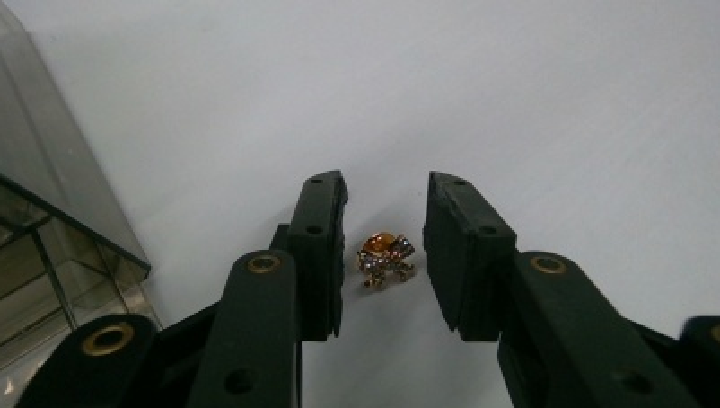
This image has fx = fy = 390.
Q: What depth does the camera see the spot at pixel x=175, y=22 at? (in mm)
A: 160 mm, roughly.
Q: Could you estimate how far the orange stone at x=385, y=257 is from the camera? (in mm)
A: The camera is 107 mm from the orange stone at x=385, y=257.
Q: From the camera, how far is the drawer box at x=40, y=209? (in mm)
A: Close to 74 mm.
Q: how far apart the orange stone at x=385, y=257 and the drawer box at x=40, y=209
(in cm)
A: Close to 7.7 cm.
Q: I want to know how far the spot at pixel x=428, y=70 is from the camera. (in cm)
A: Looks like 14.6 cm.
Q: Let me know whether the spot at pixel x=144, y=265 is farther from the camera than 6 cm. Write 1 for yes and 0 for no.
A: 1
